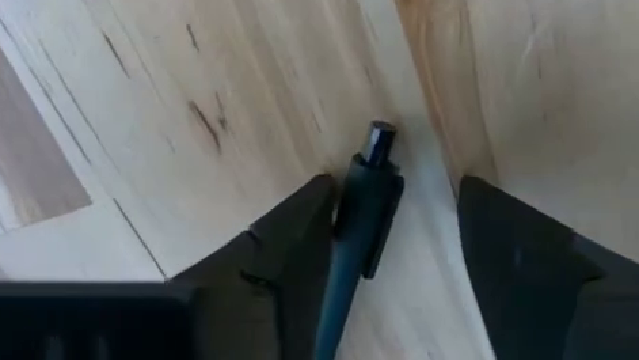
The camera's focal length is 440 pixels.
[request] What left-right shift would put the TCP in line with the dark pen at (364, 211)? Report lengths in cm. Leave out the unit. Count right as positive.
[reply] -1.0
